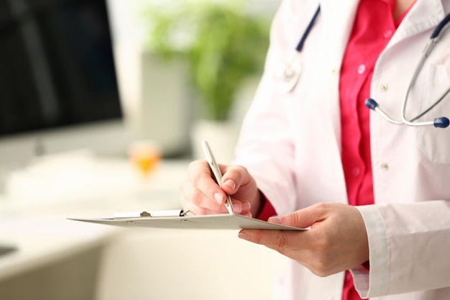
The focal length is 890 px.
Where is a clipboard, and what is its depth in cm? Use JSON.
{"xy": [185, 222], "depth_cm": 114.8}
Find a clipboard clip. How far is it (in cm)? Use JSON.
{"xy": [152, 214], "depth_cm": 118.9}
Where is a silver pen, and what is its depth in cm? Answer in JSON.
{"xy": [216, 173], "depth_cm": 126.5}
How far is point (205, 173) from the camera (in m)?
1.291
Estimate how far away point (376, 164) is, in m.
1.345
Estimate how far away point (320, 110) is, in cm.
141.3
